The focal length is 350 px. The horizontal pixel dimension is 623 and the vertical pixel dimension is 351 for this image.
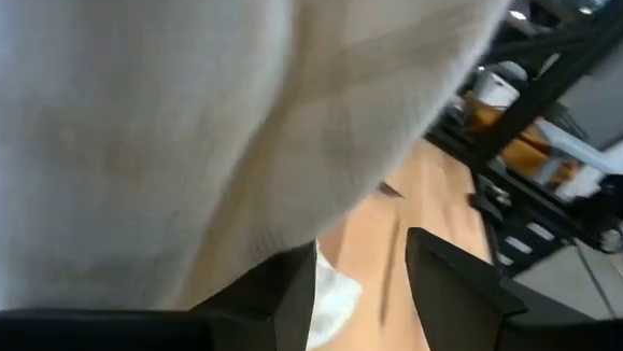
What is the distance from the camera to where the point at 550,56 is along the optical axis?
0.461 m

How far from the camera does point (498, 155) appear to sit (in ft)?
1.769

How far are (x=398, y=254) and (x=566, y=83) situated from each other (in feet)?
1.163

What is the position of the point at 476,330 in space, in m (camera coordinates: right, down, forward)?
(0.030, 0.029, 0.063)

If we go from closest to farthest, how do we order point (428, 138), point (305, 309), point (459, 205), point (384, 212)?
point (305, 309) < point (384, 212) < point (459, 205) < point (428, 138)

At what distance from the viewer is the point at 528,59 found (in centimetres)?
47.7

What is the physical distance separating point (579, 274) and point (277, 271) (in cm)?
274.0

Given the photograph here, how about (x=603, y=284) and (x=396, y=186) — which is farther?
(x=603, y=284)

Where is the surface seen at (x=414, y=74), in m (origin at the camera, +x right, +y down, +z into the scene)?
(0.027, -0.026, 0.090)

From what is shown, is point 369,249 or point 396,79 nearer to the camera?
point 396,79

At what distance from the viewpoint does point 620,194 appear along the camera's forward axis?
1.773 ft

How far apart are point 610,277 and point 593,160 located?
6.872 ft

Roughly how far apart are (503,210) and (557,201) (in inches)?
4.02

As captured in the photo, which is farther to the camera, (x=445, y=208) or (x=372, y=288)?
(x=445, y=208)

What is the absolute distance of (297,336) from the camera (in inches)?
2.89

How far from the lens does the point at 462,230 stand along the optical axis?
0.412m

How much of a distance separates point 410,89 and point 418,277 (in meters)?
0.049

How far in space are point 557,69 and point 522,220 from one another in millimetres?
246

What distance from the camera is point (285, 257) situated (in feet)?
0.265

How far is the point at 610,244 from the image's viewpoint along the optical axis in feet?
1.877

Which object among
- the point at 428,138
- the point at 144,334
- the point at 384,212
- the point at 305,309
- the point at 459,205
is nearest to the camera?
the point at 144,334

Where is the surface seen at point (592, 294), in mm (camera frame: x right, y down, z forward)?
(1684, 713, 2009)

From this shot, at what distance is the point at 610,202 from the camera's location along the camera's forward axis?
0.550 meters
